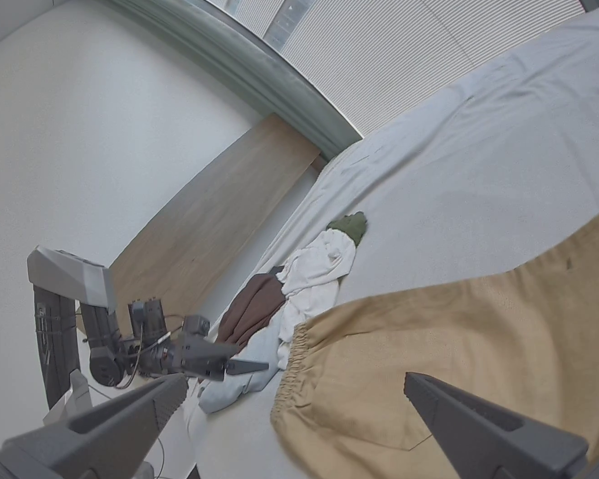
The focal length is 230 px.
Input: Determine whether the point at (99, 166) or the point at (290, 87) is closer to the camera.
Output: The point at (99, 166).
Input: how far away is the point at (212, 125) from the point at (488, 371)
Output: 57.9in.
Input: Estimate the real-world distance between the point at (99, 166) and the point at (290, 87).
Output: 40.9in.
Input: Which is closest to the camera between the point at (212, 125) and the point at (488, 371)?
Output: The point at (488, 371).
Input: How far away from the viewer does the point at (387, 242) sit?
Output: 16.2in.
